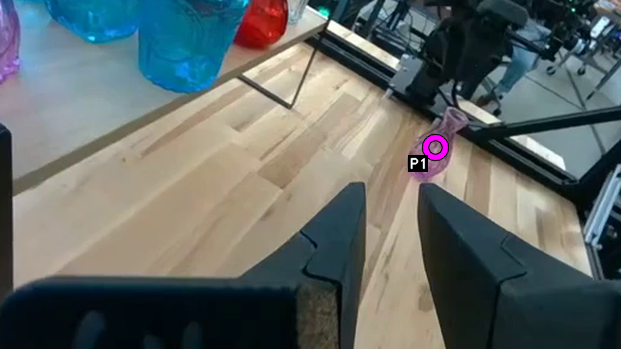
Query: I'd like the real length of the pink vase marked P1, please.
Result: 12.1 cm
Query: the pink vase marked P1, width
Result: 4.9 cm
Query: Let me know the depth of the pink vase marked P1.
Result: 57.2 cm
